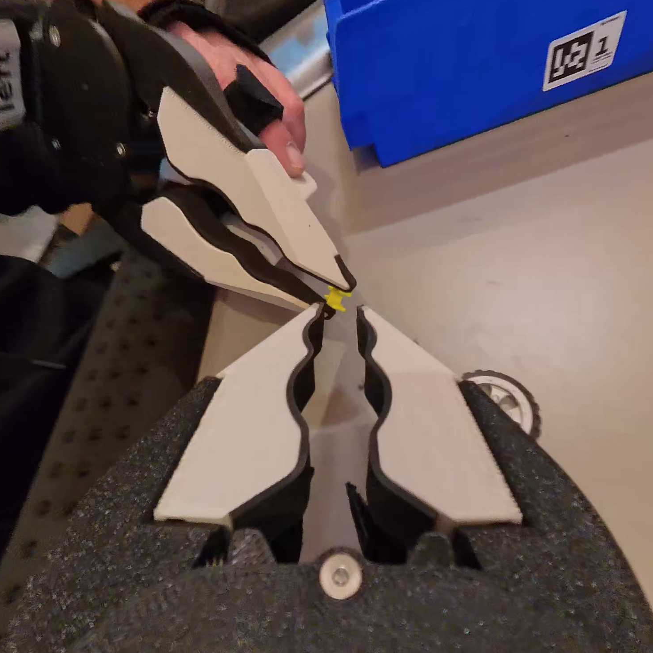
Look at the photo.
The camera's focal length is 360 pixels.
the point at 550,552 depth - 5.4cm
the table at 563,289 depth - 18.6cm
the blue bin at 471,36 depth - 21.1cm
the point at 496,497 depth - 6.3cm
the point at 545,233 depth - 20.7cm
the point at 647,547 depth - 12.5cm
